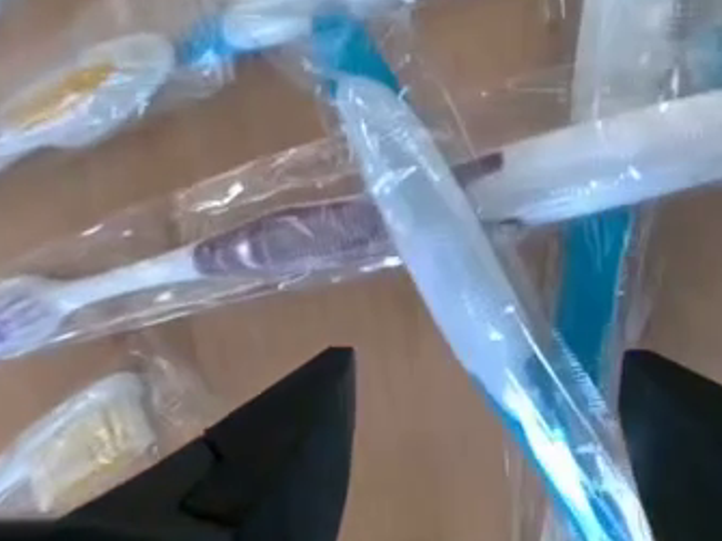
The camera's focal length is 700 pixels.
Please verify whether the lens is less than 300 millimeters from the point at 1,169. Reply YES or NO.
YES.
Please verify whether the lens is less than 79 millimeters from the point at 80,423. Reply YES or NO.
NO.
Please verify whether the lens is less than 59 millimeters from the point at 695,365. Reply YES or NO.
NO.
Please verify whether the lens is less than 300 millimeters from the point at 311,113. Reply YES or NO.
YES.
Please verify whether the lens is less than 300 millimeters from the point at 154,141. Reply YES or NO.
YES.
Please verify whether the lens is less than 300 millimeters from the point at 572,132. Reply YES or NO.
YES.
